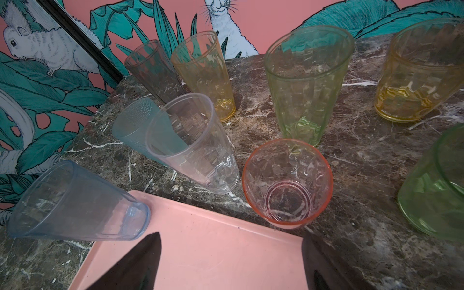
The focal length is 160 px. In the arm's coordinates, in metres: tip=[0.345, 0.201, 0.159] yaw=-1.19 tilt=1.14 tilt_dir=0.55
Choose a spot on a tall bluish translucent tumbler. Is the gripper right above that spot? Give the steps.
Tall bluish translucent tumbler: pixel (71, 206)
Spot straight below the gripper: (266, 262)
Gap right in the image ≈ -0.185 m
Gap up in the image ≈ 0.045 m
Image right, in the arm's axes = (cos(yaw), sin(yaw)) = (cos(-1.19), sin(-1.19)) = (0.372, -0.928)
Image up, in the arm's axes = (-sin(yaw), cos(yaw)) = (0.928, 0.372)
Move = gap right × image right + gap up × image up = -0.185 × (0.372, -0.928) + 0.045 × (0.928, 0.372) = (-0.027, 0.188) m
New position = tip + move = (0.345, 0.201) + (-0.027, 0.188) = (0.318, 0.389) m
Distance to move = √((-0.027)² + 0.188²) = 0.190 m
Lined up (within 0.02 m)? 0.190 ≥ 0.02, so no
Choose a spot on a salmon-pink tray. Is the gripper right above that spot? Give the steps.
Salmon-pink tray: pixel (220, 252)
Spot straight below the gripper: (266, 262)
Gap right in the image ≈ -0.062 m
Gap up in the image ≈ 0.013 m
Image right, in the arm's axes = (cos(yaw), sin(yaw)) = (cos(-1.19), sin(-1.19)) = (0.372, -0.928)
Image up, in the arm's axes = (-sin(yaw), cos(yaw)) = (0.928, 0.372)
Move = gap right × image right + gap up × image up = -0.062 × (0.372, -0.928) + 0.013 × (0.928, 0.372) = (-0.011, 0.062) m
New position = tip + move = (0.345, 0.201) + (-0.011, 0.062) = (0.334, 0.263) m
Distance to move = √((-0.011)² + 0.062²) = 0.063 m
Lined up (within 0.02 m)? 0.063 ≥ 0.02, so no
